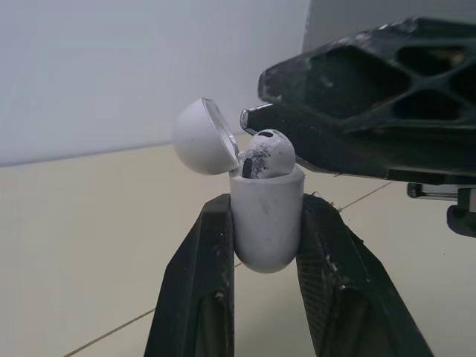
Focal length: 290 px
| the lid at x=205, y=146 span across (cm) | 1.6 |
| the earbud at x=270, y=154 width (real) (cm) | 1.4 |
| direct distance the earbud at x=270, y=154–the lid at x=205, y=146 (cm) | 1.8 |
